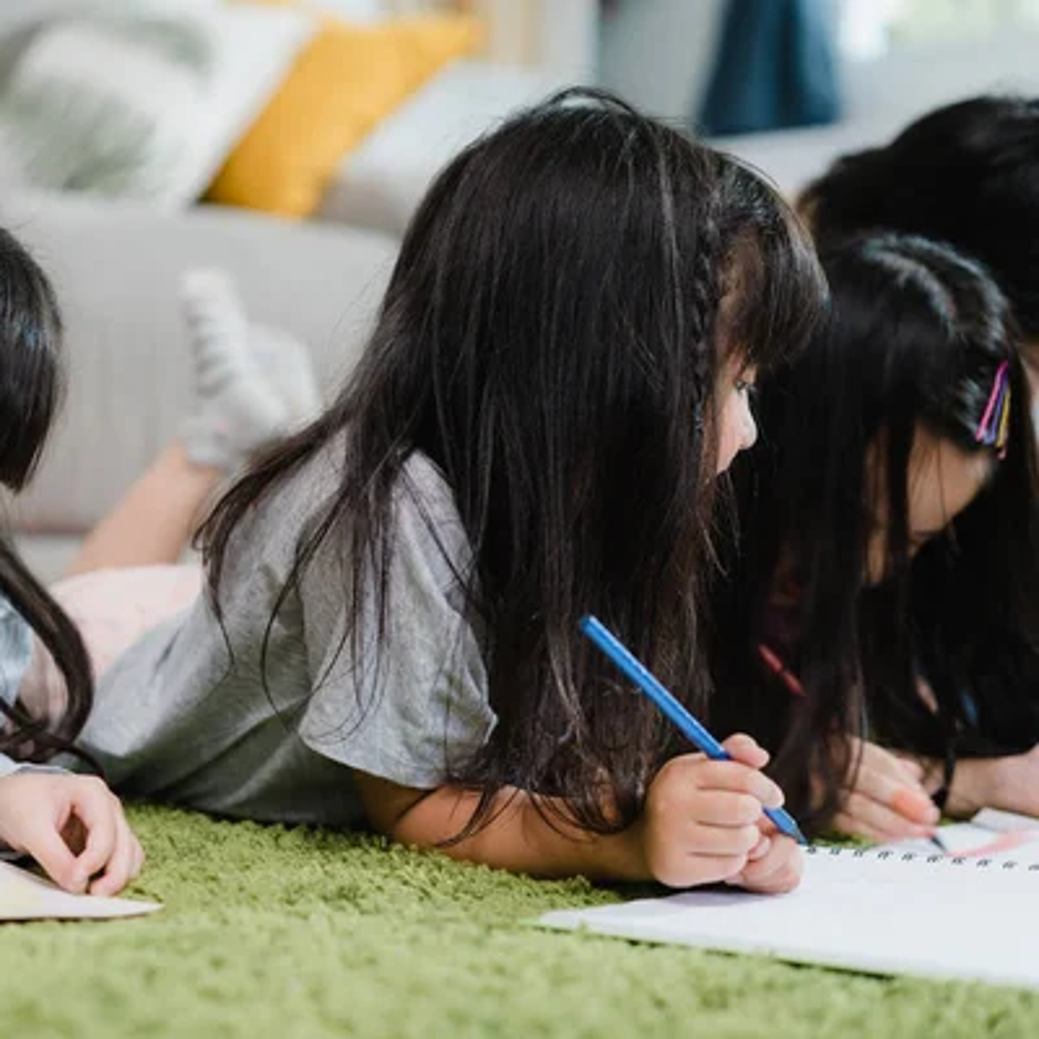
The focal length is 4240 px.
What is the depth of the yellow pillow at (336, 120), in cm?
366.2
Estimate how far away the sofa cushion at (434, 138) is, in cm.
360.6
